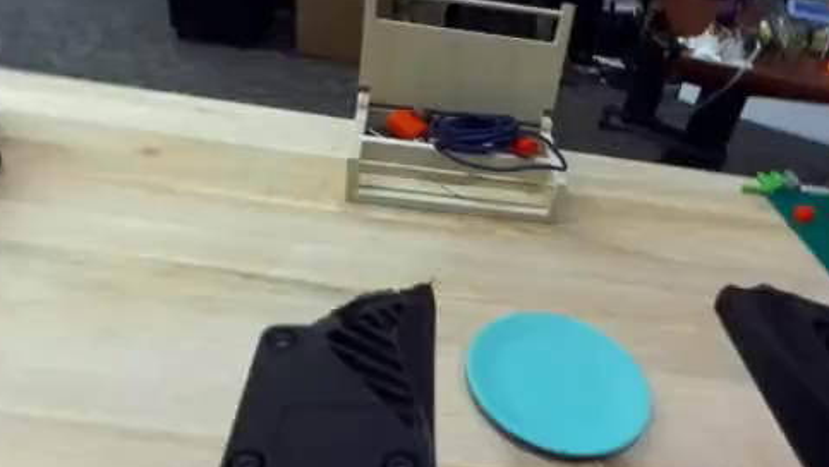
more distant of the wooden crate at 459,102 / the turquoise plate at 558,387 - The wooden crate.
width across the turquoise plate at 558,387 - 12cm.
